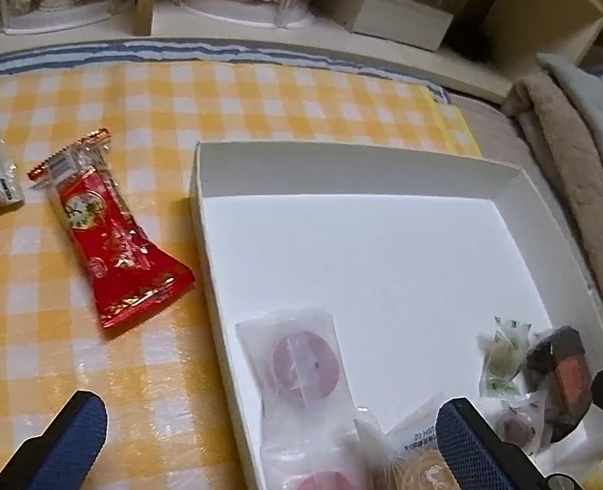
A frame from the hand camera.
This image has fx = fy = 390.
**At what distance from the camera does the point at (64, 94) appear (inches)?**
Around 10.5in

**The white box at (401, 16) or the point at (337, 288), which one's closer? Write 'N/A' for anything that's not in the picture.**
The point at (337, 288)

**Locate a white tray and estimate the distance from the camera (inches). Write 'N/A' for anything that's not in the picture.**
(372, 183), 11.7in

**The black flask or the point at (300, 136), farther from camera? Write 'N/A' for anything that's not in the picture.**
N/A

